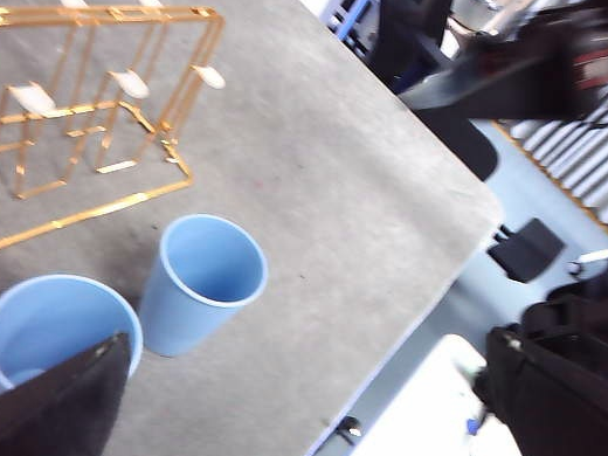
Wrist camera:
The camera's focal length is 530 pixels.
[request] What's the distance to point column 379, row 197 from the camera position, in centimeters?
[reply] Approximately 75.8 centimeters.
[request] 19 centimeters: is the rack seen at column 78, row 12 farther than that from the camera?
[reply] yes
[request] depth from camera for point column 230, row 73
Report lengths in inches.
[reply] Somewhere near 30.1 inches.
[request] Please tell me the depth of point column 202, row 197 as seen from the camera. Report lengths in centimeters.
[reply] About 58.1 centimeters from the camera.
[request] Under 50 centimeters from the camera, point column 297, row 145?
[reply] no
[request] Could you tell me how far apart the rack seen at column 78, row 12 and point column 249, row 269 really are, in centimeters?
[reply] Around 23.1 centimeters.
